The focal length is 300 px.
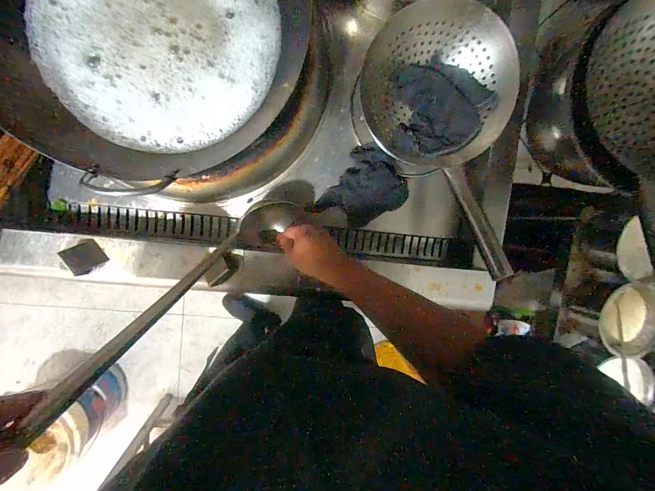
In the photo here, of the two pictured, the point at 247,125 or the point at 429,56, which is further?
the point at 429,56

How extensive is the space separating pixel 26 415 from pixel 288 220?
40.6cm

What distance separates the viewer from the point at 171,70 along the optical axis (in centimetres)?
40.2

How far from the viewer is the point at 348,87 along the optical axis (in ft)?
1.761

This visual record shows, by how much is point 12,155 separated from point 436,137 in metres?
0.696

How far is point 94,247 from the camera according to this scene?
0.466 m

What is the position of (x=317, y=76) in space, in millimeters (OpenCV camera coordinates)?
(-16, -279, 490)

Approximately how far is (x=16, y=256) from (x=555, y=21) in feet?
3.157

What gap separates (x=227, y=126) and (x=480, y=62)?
439 millimetres

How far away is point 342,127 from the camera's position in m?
0.553

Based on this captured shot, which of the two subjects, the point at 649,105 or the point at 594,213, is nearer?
the point at 649,105

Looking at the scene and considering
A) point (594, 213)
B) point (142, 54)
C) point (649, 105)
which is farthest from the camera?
point (594, 213)

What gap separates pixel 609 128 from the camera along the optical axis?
46.4cm

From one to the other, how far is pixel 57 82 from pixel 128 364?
120.6 cm

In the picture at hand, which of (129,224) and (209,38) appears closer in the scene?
(209,38)

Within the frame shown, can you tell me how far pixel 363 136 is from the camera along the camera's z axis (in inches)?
21.66

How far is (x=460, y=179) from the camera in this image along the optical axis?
0.507 meters

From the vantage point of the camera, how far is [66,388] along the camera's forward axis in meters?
0.285

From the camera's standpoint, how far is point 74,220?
0.529 m

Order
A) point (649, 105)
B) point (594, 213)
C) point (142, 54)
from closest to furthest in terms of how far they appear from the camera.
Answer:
1. point (142, 54)
2. point (649, 105)
3. point (594, 213)

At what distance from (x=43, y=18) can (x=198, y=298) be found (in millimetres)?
1067

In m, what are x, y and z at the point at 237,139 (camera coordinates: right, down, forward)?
(-0.130, -0.152, 0.428)

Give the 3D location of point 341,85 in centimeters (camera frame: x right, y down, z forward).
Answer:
(2.5, -28.9, 53.7)
